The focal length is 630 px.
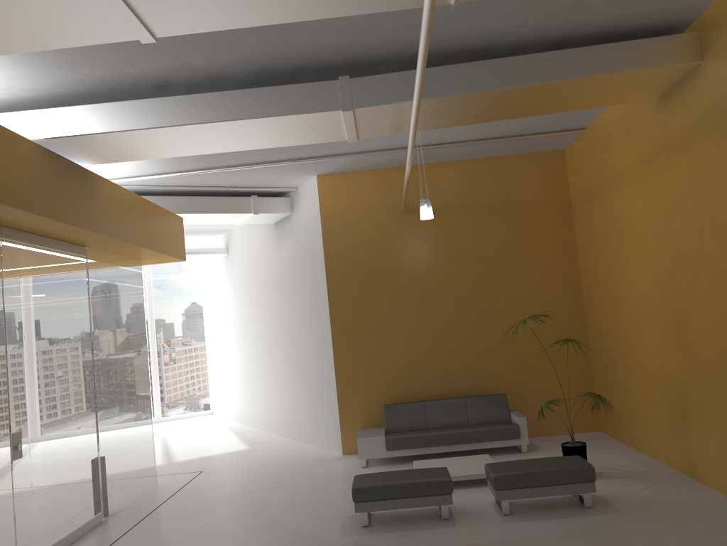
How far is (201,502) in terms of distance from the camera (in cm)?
789

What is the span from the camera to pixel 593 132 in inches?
345

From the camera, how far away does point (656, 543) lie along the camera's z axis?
5.15m

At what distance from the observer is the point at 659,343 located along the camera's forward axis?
289 inches

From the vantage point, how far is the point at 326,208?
10.2m

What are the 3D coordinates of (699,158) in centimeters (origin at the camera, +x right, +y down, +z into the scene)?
(321, -109, 601)

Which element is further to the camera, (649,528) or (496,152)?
(496,152)

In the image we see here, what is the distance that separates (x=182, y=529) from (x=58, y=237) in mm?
3461

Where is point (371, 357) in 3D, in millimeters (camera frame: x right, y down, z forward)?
(130, 1352, 10033)

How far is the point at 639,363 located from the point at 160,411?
40.7ft

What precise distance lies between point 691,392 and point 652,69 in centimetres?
334

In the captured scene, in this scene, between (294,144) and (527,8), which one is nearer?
(527,8)

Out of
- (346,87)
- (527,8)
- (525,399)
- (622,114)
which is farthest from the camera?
(525,399)

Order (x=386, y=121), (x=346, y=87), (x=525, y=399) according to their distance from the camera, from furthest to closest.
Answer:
1. (x=525, y=399)
2. (x=386, y=121)
3. (x=346, y=87)

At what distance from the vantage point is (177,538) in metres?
6.53

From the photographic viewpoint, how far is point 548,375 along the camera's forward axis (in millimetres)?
9901

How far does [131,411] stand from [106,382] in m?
0.83

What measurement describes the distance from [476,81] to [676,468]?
494cm

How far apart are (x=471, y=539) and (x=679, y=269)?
3527 millimetres

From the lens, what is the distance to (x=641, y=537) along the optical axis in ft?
17.4

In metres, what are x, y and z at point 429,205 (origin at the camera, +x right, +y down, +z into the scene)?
(0.85, -0.87, 8.03)

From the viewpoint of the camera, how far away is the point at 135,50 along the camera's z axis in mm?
5346
